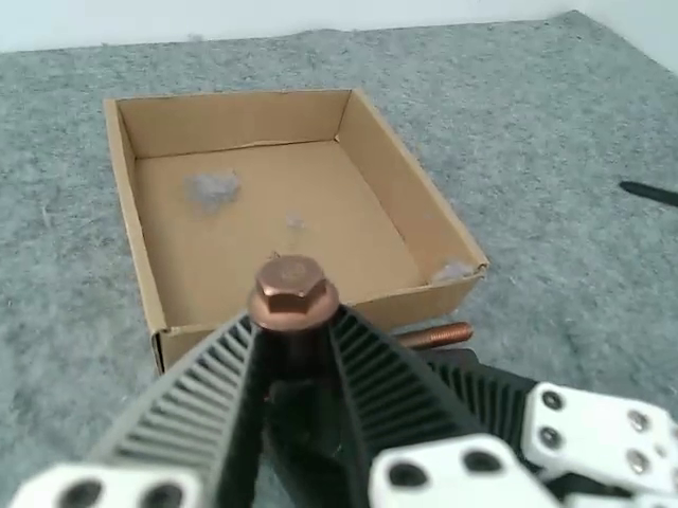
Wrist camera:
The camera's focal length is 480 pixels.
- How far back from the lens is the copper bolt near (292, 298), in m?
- About 0.10 m.
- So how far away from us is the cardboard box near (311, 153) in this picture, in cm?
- Depth: 31 cm.
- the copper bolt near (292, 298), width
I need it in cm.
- That'd be about 2 cm.
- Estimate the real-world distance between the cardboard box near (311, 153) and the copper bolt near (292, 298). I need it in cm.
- Just about 22 cm.
